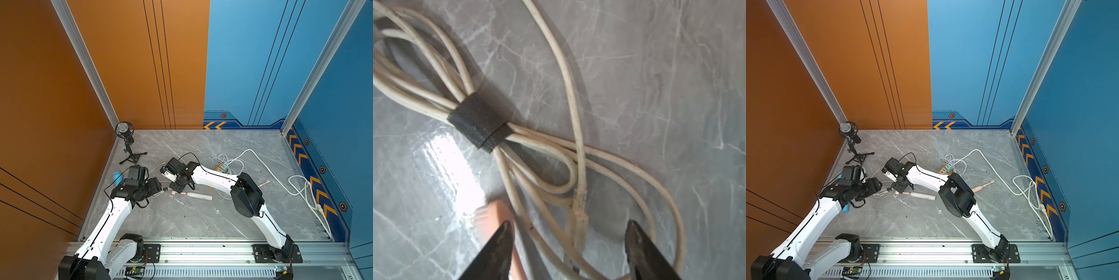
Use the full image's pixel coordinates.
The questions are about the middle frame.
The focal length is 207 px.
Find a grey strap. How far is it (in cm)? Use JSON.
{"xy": [479, 121], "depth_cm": 10.1}
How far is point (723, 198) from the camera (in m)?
0.128
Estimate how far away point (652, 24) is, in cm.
12.0
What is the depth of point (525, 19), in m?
0.115
